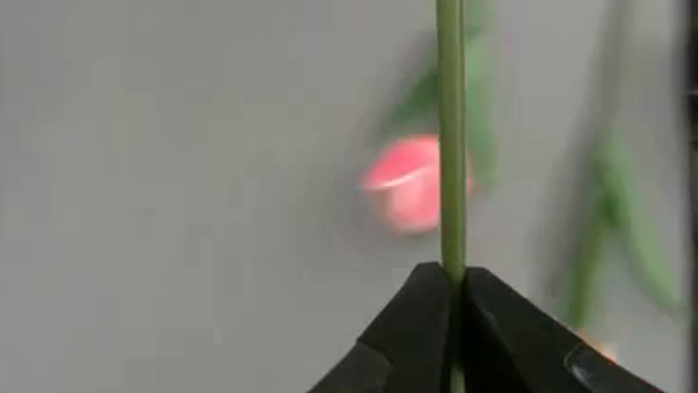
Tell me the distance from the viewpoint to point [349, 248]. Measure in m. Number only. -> 0.266
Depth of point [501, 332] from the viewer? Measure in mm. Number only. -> 77
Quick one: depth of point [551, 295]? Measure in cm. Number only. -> 28.0
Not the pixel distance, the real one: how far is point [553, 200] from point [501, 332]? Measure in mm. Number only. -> 233
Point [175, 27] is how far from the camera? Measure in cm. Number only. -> 27.6
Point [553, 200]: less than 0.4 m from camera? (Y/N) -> Y.
